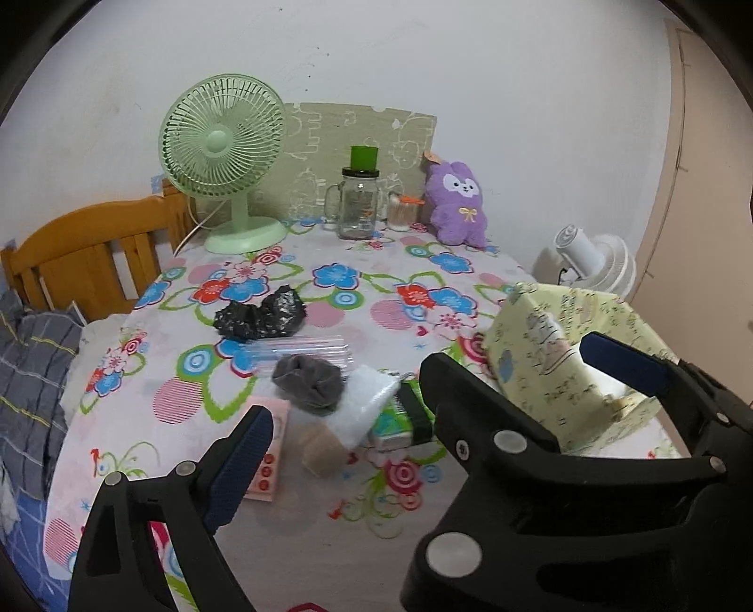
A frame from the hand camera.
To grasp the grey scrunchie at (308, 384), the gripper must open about 6 centimeters.
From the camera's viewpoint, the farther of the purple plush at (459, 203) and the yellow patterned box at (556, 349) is the purple plush.
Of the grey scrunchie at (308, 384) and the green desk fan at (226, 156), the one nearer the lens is the grey scrunchie.
